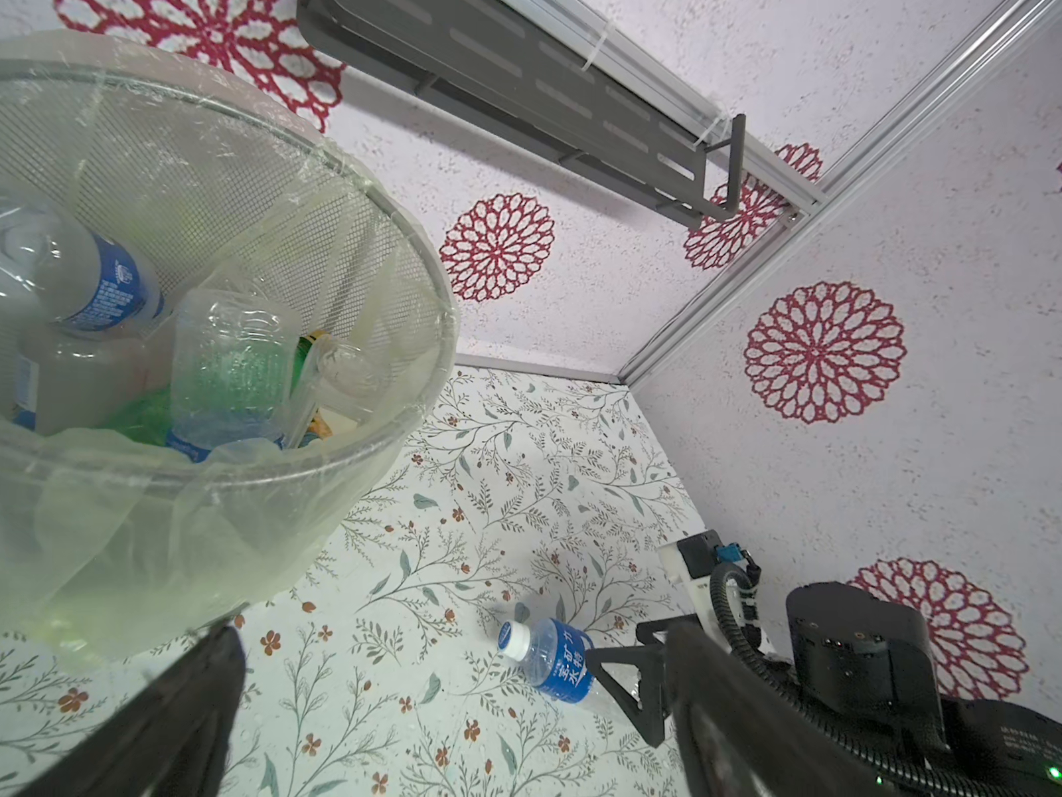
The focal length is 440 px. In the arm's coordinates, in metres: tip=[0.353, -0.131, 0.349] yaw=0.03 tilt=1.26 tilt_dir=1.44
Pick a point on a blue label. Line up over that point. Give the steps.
Blue label: at (549, 659)
Where the gripper would land: (250, 782)
Offset right in the image ≈ 0.237 m
Offset up in the image ≈ 0.090 m
Image right, in the arm's axes = (cos(yaw), sin(yaw)) = (cos(0.03), sin(0.03)) = (1.000, 0.030)
Image up, in the arm's axes = (-sin(yaw), cos(yaw)) = (-0.030, 1.000)
Move = offset right · image right + offset up · image up = 0.237 · (1.000, 0.030) + 0.090 · (-0.030, 1.000) = (0.234, 0.097) m
Goal = tip + move = (0.353, -0.131) + (0.234, 0.097) = (0.587, -0.034) m
Distance to move = √(0.234² + 0.097²) = 0.253 m
Lined up before the move (within 0.02 m)? 0.253 ≥ 0.02, so no
